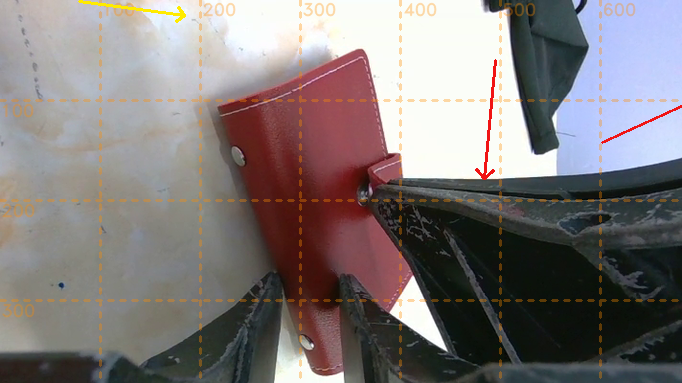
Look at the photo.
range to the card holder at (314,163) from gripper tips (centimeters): 4.3
